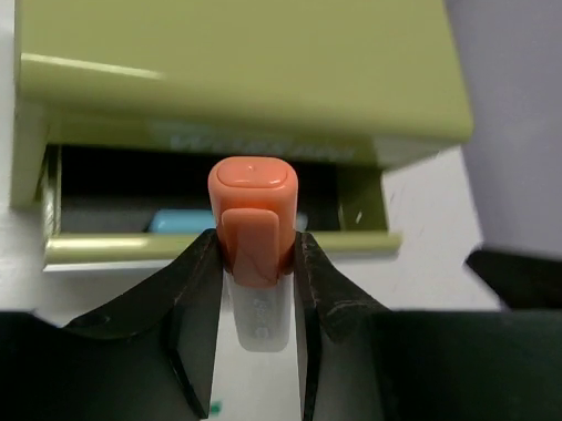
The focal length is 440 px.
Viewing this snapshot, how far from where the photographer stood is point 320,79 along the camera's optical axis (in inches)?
9.34

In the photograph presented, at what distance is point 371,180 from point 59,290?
0.258 meters

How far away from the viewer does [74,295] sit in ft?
1.093

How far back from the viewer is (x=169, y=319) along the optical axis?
7.7 centimetres

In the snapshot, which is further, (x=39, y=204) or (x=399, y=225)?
(x=399, y=225)

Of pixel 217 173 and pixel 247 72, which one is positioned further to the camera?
pixel 247 72

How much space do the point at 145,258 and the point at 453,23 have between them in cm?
68.9

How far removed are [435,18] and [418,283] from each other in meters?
0.325

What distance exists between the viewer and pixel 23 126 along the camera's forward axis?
190mm

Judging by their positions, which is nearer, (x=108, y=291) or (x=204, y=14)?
(x=204, y=14)

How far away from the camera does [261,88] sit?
21.5 centimetres

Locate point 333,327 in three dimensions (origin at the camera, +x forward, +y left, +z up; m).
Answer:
(0.070, -0.008, -0.018)

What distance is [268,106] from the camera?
0.220 m

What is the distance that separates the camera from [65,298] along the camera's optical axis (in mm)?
329

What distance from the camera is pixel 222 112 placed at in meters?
0.210

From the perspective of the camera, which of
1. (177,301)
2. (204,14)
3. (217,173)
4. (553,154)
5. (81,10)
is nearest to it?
(177,301)

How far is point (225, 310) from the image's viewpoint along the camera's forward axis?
39.5 cm

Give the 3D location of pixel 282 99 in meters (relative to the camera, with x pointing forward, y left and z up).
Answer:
(0.222, -0.001, 0.057)

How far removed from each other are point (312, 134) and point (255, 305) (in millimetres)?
122

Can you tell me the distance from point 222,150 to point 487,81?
22.31 inches

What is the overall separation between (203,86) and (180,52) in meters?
0.018

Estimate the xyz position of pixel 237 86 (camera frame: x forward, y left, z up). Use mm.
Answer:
(208, 21, 60)

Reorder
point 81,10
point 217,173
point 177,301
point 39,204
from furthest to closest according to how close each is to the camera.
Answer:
point 39,204 > point 81,10 > point 217,173 > point 177,301
